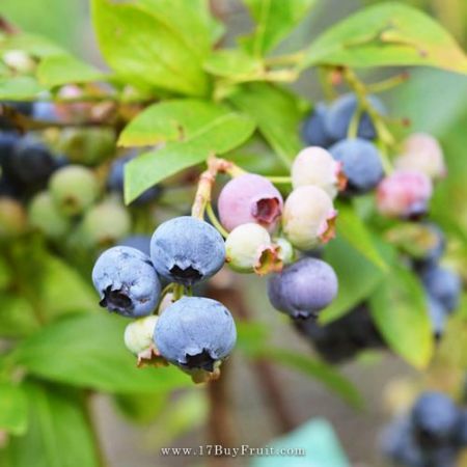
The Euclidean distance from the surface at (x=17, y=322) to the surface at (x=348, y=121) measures 11 cm.
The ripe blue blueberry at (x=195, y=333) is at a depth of 23 cm.
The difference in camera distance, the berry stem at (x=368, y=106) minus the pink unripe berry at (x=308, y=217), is 5 cm.
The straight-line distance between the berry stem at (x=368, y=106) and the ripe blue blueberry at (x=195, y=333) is 10 cm.
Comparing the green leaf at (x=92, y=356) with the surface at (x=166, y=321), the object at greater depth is the green leaf at (x=92, y=356).
